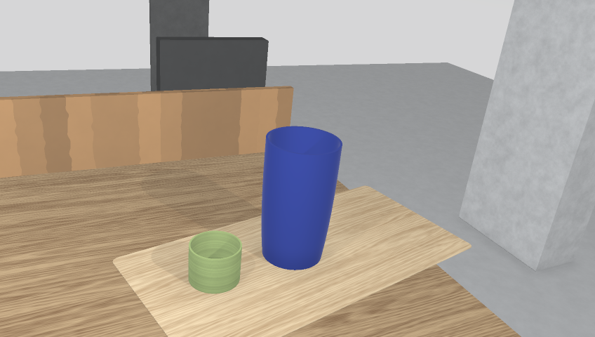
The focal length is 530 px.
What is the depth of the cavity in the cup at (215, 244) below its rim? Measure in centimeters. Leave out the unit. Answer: 5.7
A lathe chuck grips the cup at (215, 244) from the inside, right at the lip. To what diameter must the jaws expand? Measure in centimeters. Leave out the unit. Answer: 7.4
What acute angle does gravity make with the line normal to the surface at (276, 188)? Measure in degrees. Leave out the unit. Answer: 89
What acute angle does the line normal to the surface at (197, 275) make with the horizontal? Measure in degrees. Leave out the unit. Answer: 0
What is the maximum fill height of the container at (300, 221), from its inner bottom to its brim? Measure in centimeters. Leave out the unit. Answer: 20.1
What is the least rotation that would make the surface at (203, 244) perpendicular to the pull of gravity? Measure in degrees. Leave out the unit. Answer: 90
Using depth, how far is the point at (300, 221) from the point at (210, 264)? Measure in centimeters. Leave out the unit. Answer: 14.9
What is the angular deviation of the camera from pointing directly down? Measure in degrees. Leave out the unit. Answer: 66
